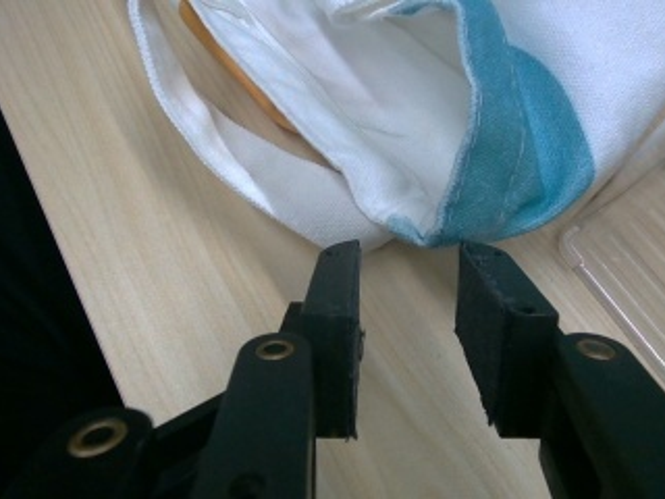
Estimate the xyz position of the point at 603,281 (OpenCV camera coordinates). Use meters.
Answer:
(0.095, 0.011, 0.151)

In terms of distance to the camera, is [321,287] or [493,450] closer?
[321,287]

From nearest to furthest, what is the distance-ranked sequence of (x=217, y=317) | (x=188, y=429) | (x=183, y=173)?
(x=188, y=429) < (x=217, y=317) < (x=183, y=173)

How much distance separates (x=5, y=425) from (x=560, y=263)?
251mm

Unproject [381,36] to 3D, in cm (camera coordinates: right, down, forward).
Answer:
(2.0, -8.4, 17.7)

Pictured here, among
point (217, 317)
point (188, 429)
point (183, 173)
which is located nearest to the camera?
point (188, 429)

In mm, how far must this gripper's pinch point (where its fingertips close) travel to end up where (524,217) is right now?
38

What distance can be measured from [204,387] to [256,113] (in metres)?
0.107

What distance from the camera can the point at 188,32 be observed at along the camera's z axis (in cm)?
20.5

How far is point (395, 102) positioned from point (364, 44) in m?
0.029

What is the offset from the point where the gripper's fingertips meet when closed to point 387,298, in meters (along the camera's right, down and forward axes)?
(0.000, 0.010, 0.042)

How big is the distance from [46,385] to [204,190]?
0.455ft

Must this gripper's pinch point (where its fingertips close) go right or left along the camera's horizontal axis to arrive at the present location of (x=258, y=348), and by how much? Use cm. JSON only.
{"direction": "left", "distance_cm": 3.0}

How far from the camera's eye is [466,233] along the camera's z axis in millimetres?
107

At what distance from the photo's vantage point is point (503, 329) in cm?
7.1

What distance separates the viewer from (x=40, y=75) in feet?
0.657

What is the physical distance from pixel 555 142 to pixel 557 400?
0.084 metres

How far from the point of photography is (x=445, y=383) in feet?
0.462

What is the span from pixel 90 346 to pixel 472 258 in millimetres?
219

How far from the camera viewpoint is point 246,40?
0.176m

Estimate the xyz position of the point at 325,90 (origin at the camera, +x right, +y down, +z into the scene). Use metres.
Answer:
(-0.002, -0.061, 0.174)

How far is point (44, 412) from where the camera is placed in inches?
8.86

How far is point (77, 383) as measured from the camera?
0.765ft

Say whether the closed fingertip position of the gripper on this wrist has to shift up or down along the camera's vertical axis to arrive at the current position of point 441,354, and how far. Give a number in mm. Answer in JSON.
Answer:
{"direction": "down", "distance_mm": 28}

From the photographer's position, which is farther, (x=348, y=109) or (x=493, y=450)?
(x=348, y=109)

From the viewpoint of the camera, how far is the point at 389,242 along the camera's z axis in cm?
16.0

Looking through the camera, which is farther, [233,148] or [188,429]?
[233,148]
